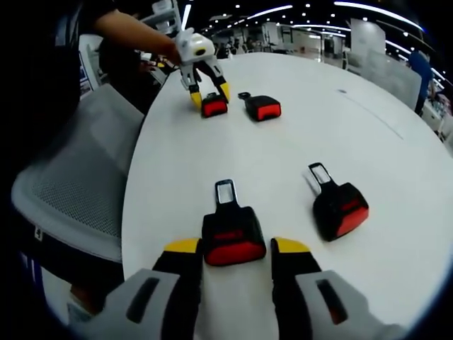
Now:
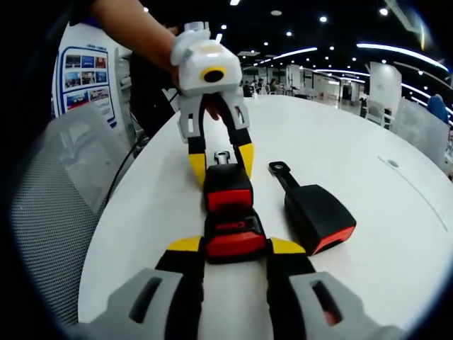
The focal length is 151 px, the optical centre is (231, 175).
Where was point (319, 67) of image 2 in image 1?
[297, 23]
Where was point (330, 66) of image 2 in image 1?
[308, 21]
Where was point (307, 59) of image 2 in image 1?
[283, 16]
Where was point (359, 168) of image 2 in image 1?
[306, 92]
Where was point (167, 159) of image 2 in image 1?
[172, 107]
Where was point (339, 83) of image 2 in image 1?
[320, 37]
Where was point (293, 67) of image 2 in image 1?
[269, 25]
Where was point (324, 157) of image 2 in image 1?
[278, 88]
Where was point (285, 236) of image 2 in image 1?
[247, 118]
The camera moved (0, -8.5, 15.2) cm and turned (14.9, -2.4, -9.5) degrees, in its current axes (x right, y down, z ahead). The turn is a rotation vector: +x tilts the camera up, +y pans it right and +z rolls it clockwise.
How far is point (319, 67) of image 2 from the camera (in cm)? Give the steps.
Match in image 1: (297, 23)
Lens distortion: too large to triangulate
Depth by eye ≈ 416.9 cm
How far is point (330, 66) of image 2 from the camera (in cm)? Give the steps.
Match in image 1: (308, 21)
Lens distortion: too large to triangulate
Depth by eye ≈ 384.0 cm
